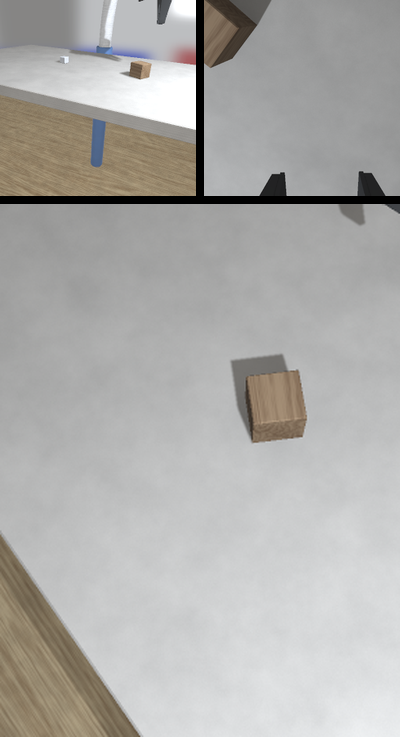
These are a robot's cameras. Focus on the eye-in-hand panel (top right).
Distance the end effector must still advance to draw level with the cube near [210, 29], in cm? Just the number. 11.1
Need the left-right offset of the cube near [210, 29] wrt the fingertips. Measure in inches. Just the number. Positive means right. -3.3
